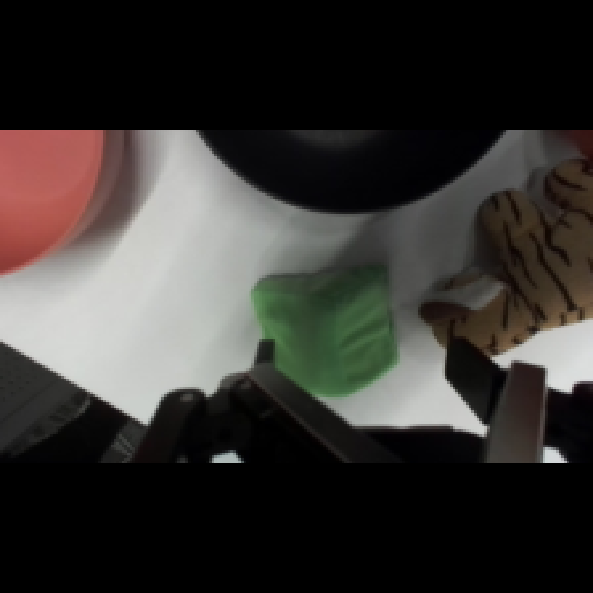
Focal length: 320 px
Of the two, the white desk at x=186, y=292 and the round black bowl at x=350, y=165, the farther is the white desk.
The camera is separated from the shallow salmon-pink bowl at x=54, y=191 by 213 millimetres.
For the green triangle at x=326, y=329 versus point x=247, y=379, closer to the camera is point x=247, y=379.
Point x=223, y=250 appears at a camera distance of 227 millimetres.
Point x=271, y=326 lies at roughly 212 millimetres from the camera.
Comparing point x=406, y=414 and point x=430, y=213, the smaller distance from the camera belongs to point x=430, y=213.
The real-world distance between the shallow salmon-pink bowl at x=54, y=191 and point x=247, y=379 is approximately 206 millimetres.
